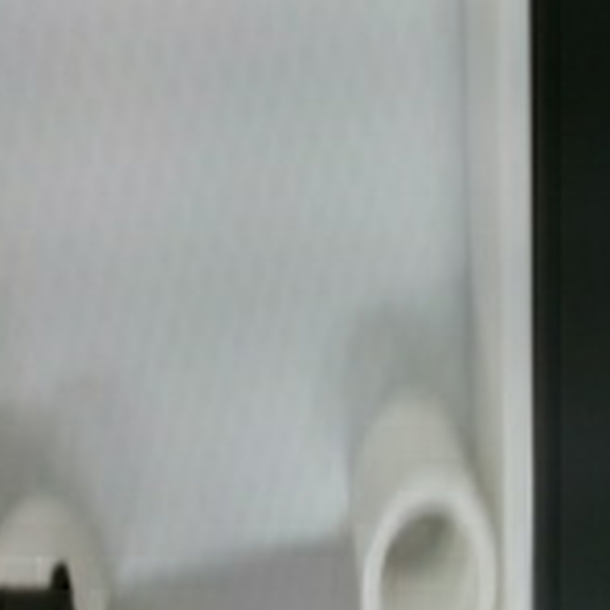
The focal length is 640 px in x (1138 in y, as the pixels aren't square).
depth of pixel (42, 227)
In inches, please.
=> about 6.6 in
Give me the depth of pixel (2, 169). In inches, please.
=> about 6.4 in
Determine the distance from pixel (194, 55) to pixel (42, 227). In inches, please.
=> about 1.8 in
